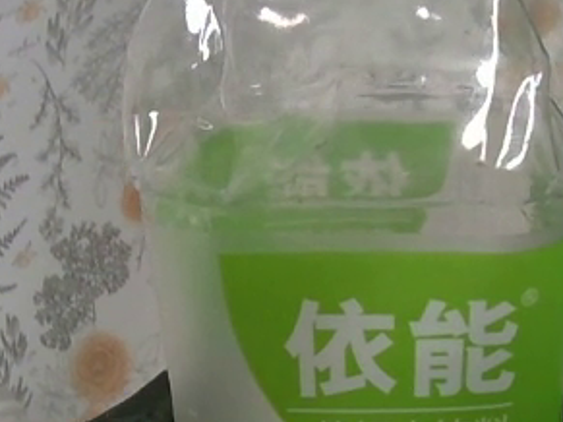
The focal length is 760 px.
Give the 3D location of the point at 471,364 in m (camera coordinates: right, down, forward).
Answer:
(0.021, 0.017, 0.083)

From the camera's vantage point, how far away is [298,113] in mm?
81

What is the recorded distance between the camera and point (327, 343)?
0.274ft

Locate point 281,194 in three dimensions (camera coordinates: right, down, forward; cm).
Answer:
(0.0, -0.2, 8.0)

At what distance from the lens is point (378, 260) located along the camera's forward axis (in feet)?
0.261

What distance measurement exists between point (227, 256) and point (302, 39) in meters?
0.025

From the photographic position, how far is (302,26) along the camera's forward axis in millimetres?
84

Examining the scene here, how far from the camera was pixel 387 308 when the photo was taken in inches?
3.20

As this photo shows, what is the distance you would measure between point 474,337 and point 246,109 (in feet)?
0.116

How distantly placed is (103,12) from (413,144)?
0.488 m

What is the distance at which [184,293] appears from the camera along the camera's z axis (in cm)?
8.9

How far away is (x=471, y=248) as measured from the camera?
79mm

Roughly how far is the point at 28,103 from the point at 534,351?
50.1 centimetres

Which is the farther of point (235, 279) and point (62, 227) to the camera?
point (62, 227)

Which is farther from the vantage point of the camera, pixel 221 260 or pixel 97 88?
pixel 97 88

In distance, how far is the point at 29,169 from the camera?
0.523 meters

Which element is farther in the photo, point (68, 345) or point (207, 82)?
point (68, 345)

